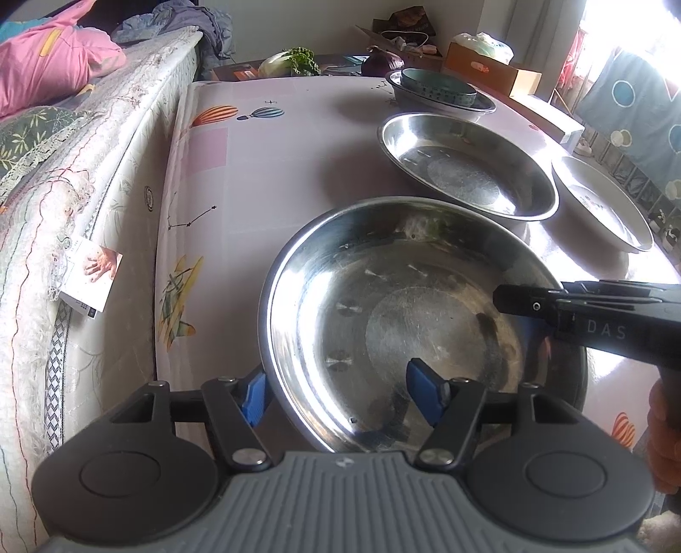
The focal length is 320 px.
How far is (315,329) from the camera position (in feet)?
0.549

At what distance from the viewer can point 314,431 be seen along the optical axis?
11.3cm

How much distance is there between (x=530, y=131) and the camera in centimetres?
45.1

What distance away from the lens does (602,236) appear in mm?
261

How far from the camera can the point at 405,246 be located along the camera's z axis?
20.4cm

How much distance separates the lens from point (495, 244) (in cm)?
19.5

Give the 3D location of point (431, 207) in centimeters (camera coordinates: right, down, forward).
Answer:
(5.8, -5.4, 19.7)

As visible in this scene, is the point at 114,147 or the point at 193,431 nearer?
the point at 193,431

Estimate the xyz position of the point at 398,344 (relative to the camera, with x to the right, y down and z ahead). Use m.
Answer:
(0.031, 0.030, 0.173)

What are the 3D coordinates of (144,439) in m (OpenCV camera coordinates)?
(-0.047, 0.035, 0.058)

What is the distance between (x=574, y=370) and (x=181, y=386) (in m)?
0.220

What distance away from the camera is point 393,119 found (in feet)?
0.981

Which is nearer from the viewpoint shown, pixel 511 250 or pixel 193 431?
pixel 193 431

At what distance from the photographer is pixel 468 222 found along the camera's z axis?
0.647 ft

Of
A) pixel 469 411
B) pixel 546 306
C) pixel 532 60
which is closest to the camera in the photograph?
pixel 469 411

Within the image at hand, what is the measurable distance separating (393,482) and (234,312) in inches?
6.24

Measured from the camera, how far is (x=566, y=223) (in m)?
0.290

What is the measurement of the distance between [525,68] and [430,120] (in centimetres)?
118.4

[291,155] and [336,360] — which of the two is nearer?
[336,360]

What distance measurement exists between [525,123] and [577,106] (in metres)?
2.271

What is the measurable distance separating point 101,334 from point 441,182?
355 mm

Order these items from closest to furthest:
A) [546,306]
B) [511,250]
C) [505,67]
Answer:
[546,306]
[511,250]
[505,67]

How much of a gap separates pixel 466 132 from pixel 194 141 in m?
0.326
